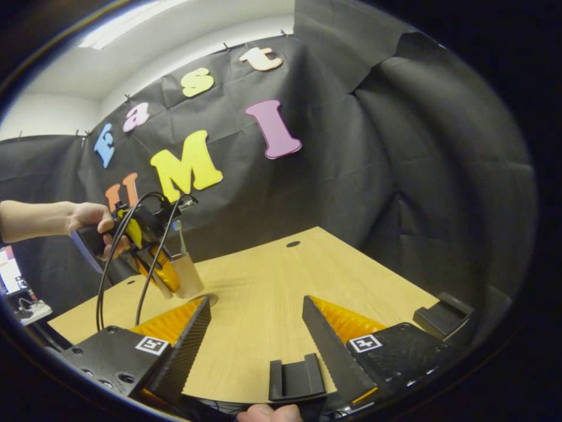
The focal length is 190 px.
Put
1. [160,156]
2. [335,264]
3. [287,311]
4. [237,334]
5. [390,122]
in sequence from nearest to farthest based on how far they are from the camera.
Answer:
1. [237,334]
2. [287,311]
3. [335,264]
4. [390,122]
5. [160,156]

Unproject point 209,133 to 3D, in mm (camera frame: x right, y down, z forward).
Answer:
(-321, -413, 769)

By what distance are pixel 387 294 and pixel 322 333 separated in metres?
0.20

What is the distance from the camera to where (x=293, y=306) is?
11.25 inches

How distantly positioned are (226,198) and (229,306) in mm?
528

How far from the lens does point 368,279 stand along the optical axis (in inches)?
11.41

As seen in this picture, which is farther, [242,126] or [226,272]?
[242,126]

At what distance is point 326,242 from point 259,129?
1.858 feet

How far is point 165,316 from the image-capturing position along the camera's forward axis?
94 millimetres

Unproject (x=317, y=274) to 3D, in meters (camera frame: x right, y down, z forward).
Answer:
(0.081, 0.154, 0.381)

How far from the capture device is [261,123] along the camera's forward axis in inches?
28.23

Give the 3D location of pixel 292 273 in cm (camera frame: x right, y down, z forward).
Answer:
(3.0, 16.8, 42.7)

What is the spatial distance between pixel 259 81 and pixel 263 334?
1086 mm

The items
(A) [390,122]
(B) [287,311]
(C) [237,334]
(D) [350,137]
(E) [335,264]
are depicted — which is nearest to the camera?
(C) [237,334]

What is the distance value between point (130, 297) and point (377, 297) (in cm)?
78.4

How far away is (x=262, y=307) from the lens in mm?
308

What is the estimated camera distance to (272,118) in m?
0.71

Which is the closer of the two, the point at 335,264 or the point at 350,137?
the point at 335,264

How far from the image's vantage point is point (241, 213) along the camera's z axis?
2.541ft

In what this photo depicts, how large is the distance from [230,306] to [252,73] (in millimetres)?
1144

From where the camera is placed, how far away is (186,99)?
0.79 m

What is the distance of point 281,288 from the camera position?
36.6 cm

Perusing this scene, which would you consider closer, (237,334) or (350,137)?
(237,334)
